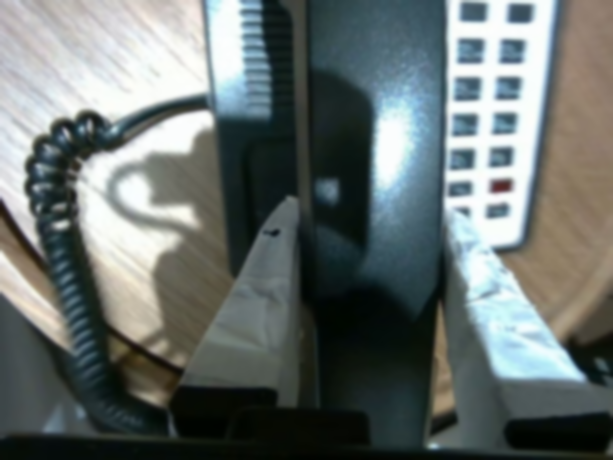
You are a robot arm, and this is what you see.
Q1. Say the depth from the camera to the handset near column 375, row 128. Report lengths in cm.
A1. The camera is separated from the handset near column 375, row 128 by 10.7 cm.

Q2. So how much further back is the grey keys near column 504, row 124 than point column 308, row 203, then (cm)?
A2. The front-to-back separation from point column 308, row 203 back to the grey keys near column 504, row 124 is 8.2 cm.

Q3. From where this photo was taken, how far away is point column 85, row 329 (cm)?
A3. The estimated depth of point column 85, row 329 from the camera is 19.8 cm.

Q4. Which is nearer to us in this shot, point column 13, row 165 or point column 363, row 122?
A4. Looking at point column 13, row 165 and point column 363, row 122, what sits nearer the lens is point column 363, row 122.

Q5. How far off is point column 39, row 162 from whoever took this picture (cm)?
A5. From the lens, point column 39, row 162 is about 18.2 cm away.

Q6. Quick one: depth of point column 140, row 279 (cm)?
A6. Judging by eye, point column 140, row 279 is 21.2 cm from the camera.

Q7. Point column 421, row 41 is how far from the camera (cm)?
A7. The estimated depth of point column 421, row 41 from the camera is 10.3 cm.

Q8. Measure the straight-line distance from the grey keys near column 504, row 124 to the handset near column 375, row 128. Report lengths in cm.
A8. The actual distance between the grey keys near column 504, row 124 and the handset near column 375, row 128 is close to 11.8 cm.

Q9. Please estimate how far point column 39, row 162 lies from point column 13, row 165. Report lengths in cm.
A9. The real-world distance between point column 39, row 162 and point column 13, row 165 is approximately 1.8 cm.

